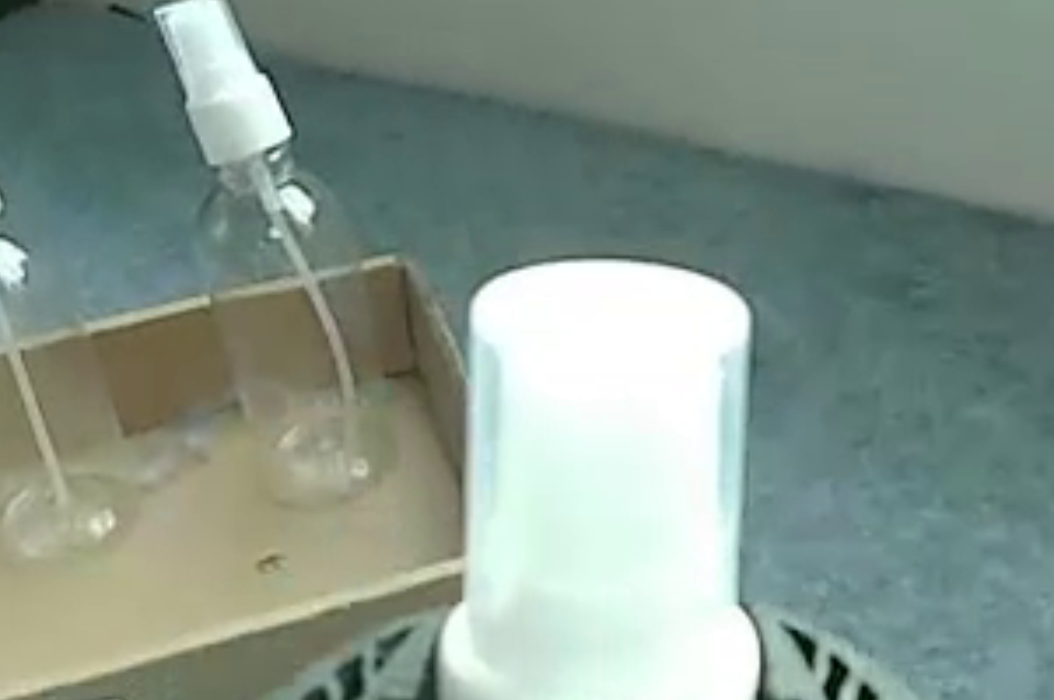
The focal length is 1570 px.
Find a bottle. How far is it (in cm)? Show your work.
Position in the image: (267, 225)
Edges: (203, 265), (352, 224)
Size in pixels = √((352 − 203)² + (265 − 224)²) = 155 px
Physical size ≈ 4.0 cm
Depth = focal length × physical size / size in pixels = 1570 × 4.0 / 155 = 40.5 cm
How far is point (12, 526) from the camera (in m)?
0.440
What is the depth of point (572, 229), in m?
0.572
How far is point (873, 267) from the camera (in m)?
0.538
